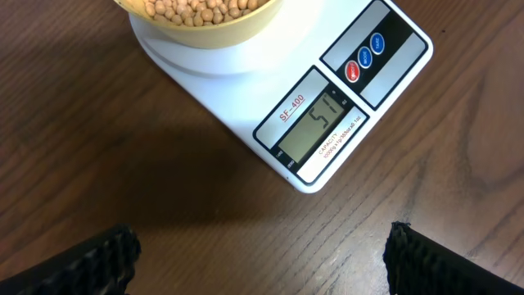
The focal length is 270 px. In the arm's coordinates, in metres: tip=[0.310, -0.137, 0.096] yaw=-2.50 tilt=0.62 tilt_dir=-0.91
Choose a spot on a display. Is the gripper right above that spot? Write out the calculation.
Display: at (312, 127)
Where the gripper would land: (264, 218)
Offset right in the image ≈ 0.032 m
Offset up in the image ≈ 0.061 m
Image right, in the arm's axes = (cos(yaw), sin(yaw)) = (cos(-2.50), sin(-2.50)) = (-0.801, -0.598)
Image up, in the arm's axes = (-sin(yaw), cos(yaw)) = (0.598, -0.801)
Move = offset right * image right + offset up * image up = 0.032 * (-0.801, -0.598) + 0.061 * (0.598, -0.801) = (0.011, -0.068) m
New position = tip + move = (0.310, -0.137) + (0.011, -0.068) = (0.321, -0.205) m
Length of the move = sqrt(0.011^2 + (-0.068)^2) = 0.069 m
Lined up (within 0.02 m)? 0.069 >= 0.02, so no
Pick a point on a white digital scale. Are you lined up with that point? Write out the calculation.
White digital scale: at (300, 87)
Where the gripper would land: (264, 218)
Offset right in the image ≈ 0.024 m
Offset up in the image ≈ 0.089 m
Image right, in the arm's axes = (cos(yaw), sin(yaw)) = (cos(-2.50), sin(-2.50)) = (-0.801, -0.598)
Image up, in the arm's axes = (-sin(yaw), cos(yaw)) = (0.598, -0.801)
Move = offset right * image right + offset up * image up = 0.024 * (-0.801, -0.598) + 0.089 * (0.598, -0.801) = (0.034, -0.086) m
New position = tip + move = (0.310, -0.137) + (0.034, -0.086) = (0.344, -0.223) m
Length of the move = sqrt(0.034^2 + (-0.086)^2) = 0.092 m
Lined up (within 0.02 m)? 0.092 >= 0.02, so no
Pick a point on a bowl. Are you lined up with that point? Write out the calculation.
Bowl: at (223, 35)
Where the gripper would land: (264, 218)
Offset right in the image ≈ -0.022 m
Offset up in the image ≈ 0.101 m
Image right, in the arm's axes = (cos(yaw), sin(yaw)) = (cos(-2.50), sin(-2.50)) = (-0.801, -0.598)
Image up, in the arm's axes = (-sin(yaw), cos(yaw)) = (0.598, -0.801)
Move = offset right * image right + offset up * image up = -0.022 * (-0.801, -0.598) + 0.101 * (0.598, -0.801) = (0.078, -0.068) m
New position = tip + move = (0.310, -0.137) + (0.078, -0.068) = (0.388, -0.205) m
Length of the move = sqrt(0.078^2 + (-0.068)^2) = 0.103 m
Lined up (within 0.02 m)? 0.103 >= 0.02, so no
